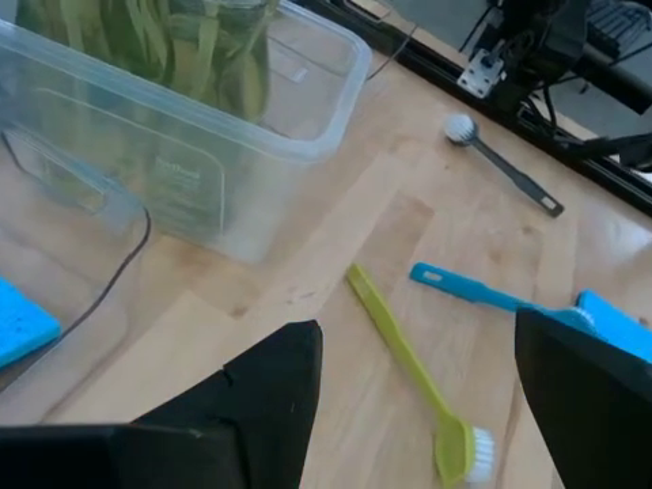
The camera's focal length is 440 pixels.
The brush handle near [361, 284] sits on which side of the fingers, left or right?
left
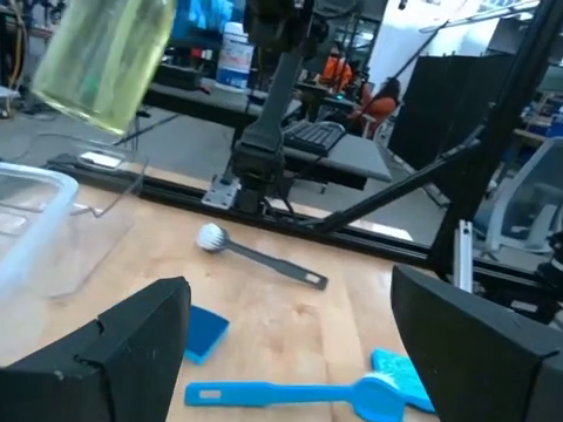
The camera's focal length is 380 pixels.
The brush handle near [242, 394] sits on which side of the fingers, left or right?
left
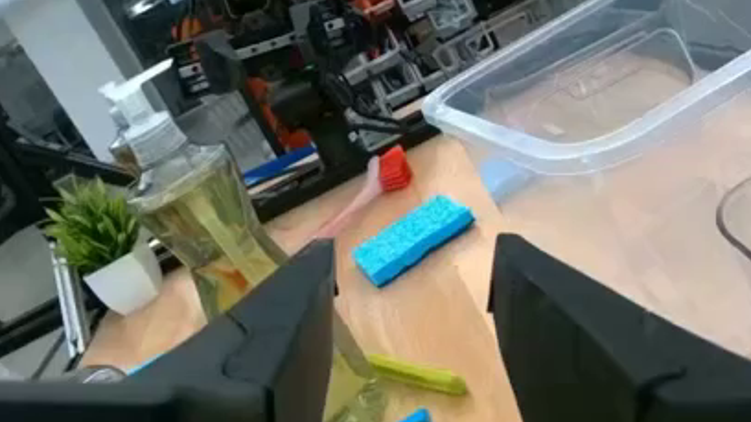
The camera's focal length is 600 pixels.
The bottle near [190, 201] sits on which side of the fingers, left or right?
left
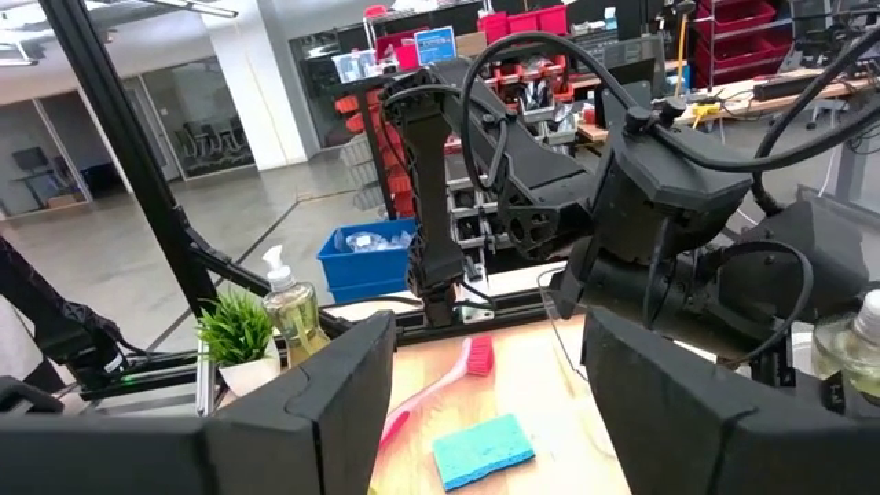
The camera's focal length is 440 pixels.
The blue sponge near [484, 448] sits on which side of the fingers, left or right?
right
